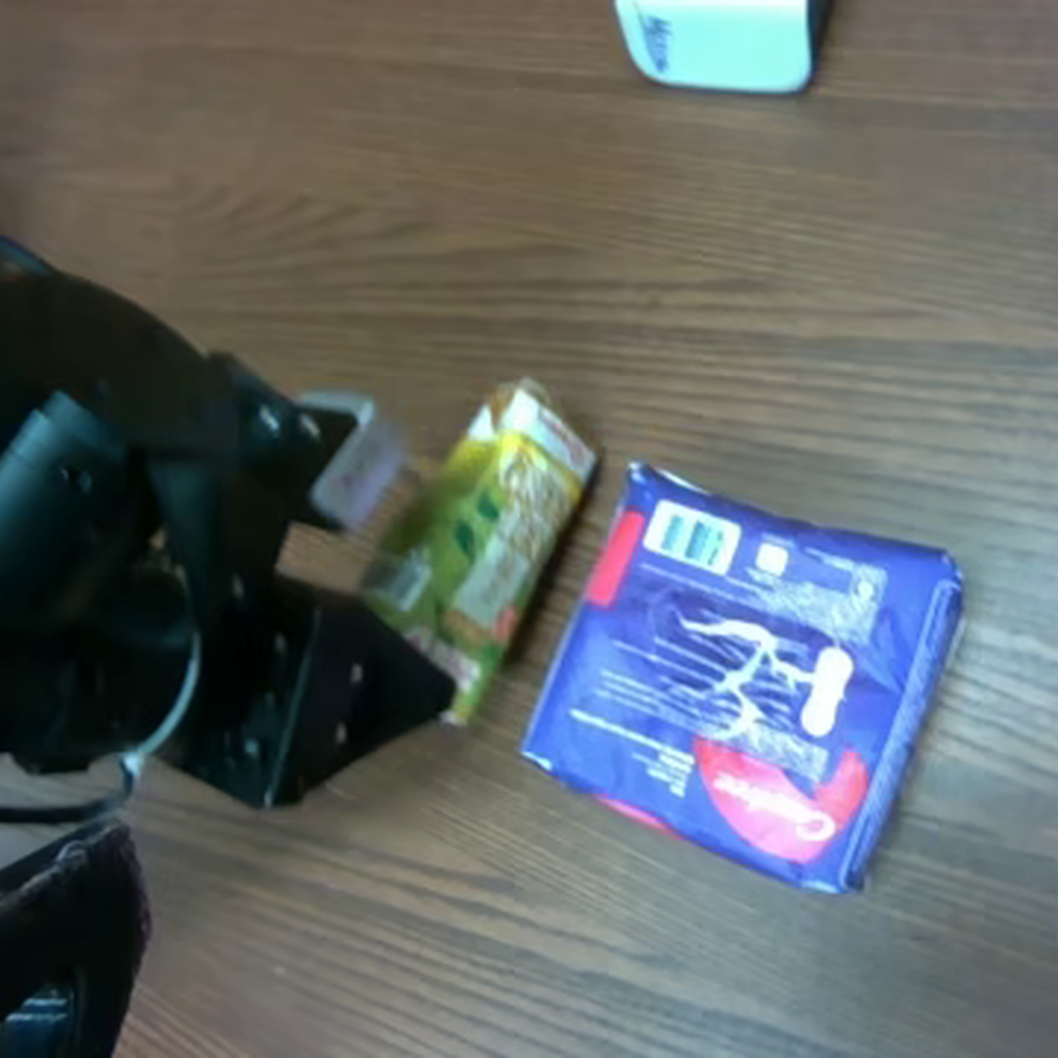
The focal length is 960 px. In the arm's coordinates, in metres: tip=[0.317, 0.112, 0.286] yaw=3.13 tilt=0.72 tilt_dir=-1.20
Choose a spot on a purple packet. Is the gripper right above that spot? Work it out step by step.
Purple packet: at (762, 630)
Where the gripper would land: (826, 787)
Gap right in the picture: about -0.020 m
Gap up in the picture: about 0.053 m
Picture right, in the arm's axes = (cos(yaw), sin(yaw)) = (cos(3.13), sin(3.13)) = (-1.000, 0.012)
Picture up, in the arm's axes = (-sin(yaw), cos(yaw)) = (-0.012, -1.000)
Move = gap right * picture right + gap up * picture up = -0.020 * (-1.000, 0.012) + 0.053 * (-0.012, -1.000) = (0.019, -0.053) m
Target = tip + move = (0.317, 0.112) + (0.019, -0.053) = (0.336, 0.059) m
Length of the move = sqrt(0.019^2 + (-0.053)^2) = 0.056 m
Lined up (within 0.02 m)? 0.056 >= 0.02, so no
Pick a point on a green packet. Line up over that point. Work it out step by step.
Green packet: at (454, 571)
Where the gripper would land: (826, 787)
Gap right in the picture: about -0.142 m
Gap up in the picture: about 0.080 m
Picture right, in the arm's axes = (cos(yaw), sin(yaw)) = (cos(3.13), sin(3.13)) = (-1.000, 0.012)
Picture up, in the arm's axes = (-sin(yaw), cos(yaw)) = (-0.012, -1.000)
Move = gap right * picture right + gap up * picture up = -0.142 * (-1.000, 0.012) + 0.080 * (-0.012, -1.000) = (0.141, -0.082) m
Target = tip + move = (0.317, 0.112) + (0.141, -0.082) = (0.458, 0.030) m
Length of the move = sqrt(0.141^2 + (-0.082)^2) = 0.163 m
Lined up already (within 0.02 m)? 0.163 >= 0.02, so no
